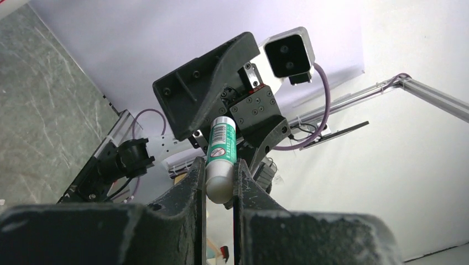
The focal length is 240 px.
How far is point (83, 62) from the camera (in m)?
0.747
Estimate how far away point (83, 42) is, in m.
0.719
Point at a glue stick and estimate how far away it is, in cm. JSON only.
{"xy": [222, 141], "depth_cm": 15.4}
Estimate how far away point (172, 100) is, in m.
0.194
